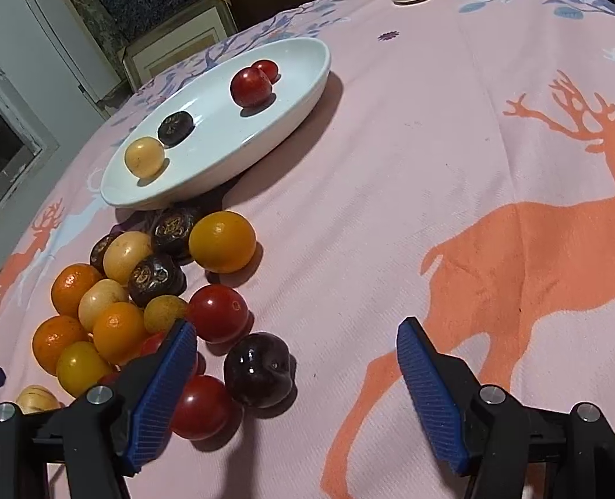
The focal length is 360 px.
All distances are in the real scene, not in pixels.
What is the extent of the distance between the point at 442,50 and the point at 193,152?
0.254m

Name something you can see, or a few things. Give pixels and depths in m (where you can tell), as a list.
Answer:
- small red tomato (267,70)
- white plate (297,114): 0.240 m
- tablecloth (557,214): 0.137 m
- dark fruit (175,127): 0.345 m

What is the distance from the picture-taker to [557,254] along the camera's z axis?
12.8 cm

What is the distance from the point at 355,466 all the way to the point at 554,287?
104mm

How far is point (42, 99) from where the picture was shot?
1.130 m

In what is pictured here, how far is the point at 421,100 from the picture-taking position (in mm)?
235

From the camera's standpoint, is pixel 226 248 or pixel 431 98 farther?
pixel 431 98

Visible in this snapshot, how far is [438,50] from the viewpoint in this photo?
276 mm

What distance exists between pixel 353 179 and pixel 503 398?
16.3 centimetres

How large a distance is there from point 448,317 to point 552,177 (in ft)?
0.303

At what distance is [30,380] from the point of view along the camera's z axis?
219 mm

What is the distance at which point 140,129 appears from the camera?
0.382m

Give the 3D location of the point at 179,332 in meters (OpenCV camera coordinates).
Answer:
(-0.040, 0.026, 0.106)

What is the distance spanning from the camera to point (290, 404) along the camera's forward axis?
14.1cm

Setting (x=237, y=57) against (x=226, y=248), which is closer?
(x=226, y=248)

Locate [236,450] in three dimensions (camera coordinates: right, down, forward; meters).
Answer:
(-0.030, 0.087, 0.135)

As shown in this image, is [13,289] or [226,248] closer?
[226,248]

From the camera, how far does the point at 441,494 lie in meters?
0.094
